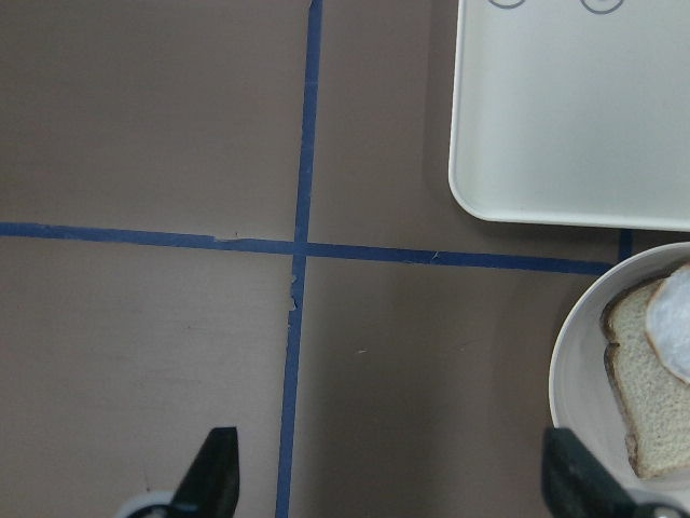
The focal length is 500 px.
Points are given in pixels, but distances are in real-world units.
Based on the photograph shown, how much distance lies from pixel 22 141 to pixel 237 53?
0.173 metres

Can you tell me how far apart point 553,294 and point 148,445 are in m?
0.325

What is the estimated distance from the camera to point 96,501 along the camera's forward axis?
380mm

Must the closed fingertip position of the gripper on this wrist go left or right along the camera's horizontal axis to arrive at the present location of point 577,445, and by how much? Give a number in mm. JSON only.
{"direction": "right", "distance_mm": 48}

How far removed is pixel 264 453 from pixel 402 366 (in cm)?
12.3

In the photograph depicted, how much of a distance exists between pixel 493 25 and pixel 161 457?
404 millimetres

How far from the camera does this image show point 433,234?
37.0 cm

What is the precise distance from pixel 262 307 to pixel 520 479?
0.234m

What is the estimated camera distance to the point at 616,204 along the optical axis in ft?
1.198

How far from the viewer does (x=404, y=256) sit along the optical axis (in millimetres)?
371

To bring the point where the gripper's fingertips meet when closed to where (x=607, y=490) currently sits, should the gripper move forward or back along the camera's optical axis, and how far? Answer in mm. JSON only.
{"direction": "back", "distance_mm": 48}

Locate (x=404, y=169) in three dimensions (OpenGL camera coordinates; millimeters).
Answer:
(42, 67, -368)

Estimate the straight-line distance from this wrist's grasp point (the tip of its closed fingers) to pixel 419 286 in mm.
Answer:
219

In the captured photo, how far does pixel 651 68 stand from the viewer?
1.189ft

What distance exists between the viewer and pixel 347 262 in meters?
0.371

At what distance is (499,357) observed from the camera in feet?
1.225

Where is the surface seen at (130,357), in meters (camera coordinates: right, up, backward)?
(-0.163, -0.073, -0.376)

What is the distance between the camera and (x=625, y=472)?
36.5 centimetres

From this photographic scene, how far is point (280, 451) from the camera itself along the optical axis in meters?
0.378

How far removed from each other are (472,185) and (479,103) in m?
0.060

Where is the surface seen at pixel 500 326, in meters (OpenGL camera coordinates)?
(0.114, -0.049, -0.372)

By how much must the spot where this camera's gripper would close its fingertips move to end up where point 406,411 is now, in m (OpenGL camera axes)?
(0.032, -0.056, -0.215)
